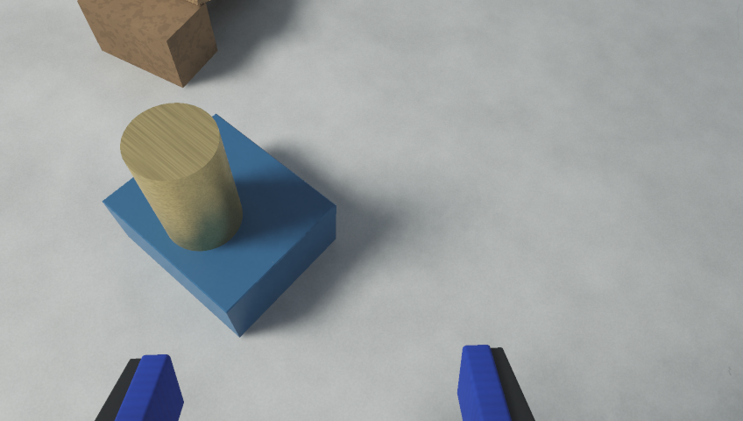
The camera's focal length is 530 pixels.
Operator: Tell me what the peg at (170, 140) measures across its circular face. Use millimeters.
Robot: 31
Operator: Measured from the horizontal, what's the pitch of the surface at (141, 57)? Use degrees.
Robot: 90
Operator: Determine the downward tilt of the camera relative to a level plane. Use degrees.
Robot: 61
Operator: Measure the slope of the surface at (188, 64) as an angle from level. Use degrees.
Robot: 90
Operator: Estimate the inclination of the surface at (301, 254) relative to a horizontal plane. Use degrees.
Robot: 90
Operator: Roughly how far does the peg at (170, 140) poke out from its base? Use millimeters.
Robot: 51
